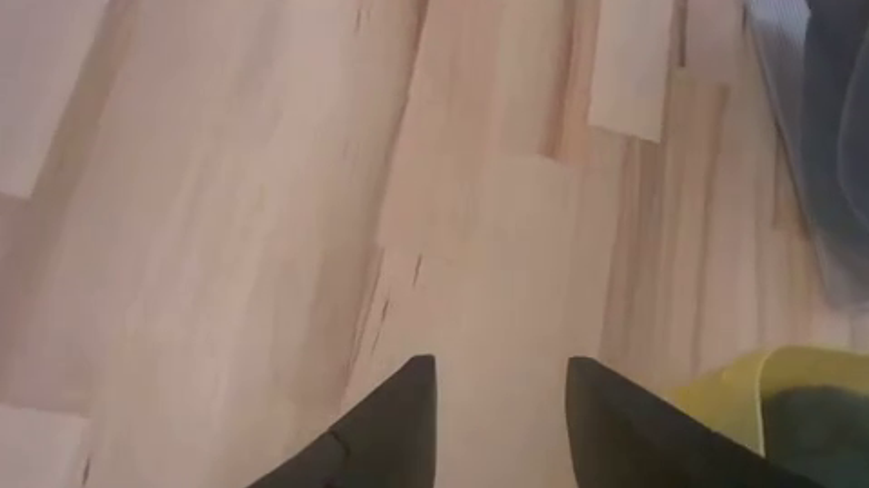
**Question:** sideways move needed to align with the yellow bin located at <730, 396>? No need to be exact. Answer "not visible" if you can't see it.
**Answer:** right by 0.10 meters

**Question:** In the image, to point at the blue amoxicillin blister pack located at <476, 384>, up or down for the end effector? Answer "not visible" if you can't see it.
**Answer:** not visible

